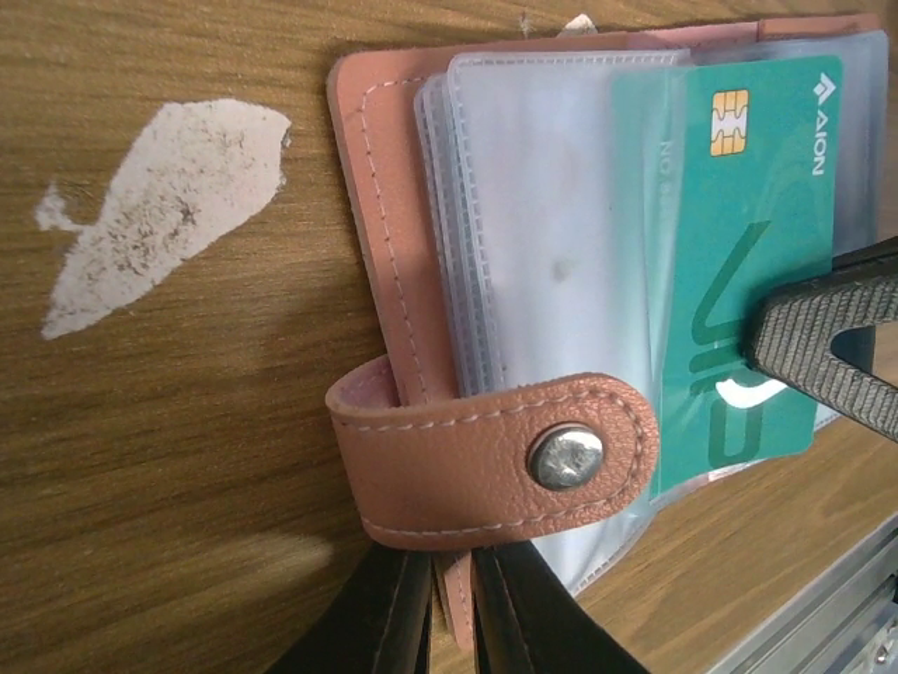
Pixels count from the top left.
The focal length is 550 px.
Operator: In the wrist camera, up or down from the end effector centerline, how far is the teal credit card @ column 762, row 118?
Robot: 66 millimeters up.
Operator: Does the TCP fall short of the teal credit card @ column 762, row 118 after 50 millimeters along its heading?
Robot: No.
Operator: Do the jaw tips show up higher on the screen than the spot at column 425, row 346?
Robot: No.
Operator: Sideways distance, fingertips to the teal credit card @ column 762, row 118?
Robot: 58 millimeters to the right.
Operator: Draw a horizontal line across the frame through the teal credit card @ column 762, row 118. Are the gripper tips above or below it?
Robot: Below.
